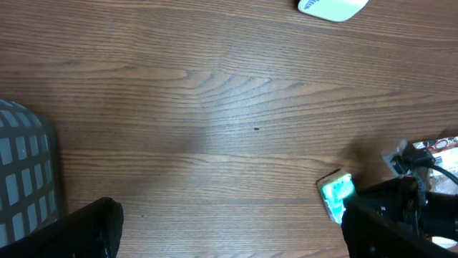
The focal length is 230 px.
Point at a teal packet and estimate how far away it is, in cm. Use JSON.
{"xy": [336, 186], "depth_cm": 37.4}
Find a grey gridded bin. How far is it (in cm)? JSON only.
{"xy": [31, 193], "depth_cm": 23.2}
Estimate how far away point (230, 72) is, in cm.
35.7
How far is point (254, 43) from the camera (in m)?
0.36
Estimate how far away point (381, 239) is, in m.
0.07
